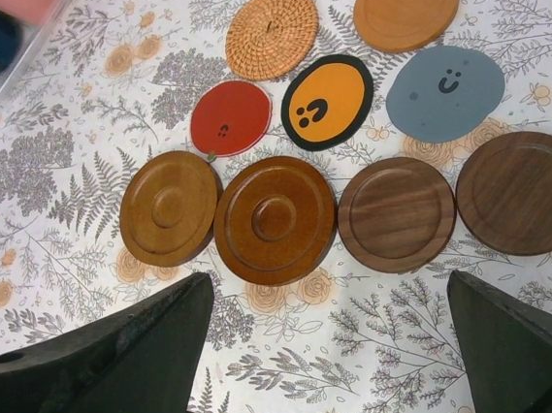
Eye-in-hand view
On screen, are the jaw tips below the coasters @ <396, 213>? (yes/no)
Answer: yes
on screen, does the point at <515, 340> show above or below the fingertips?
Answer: below
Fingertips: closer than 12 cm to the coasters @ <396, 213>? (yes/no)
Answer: no
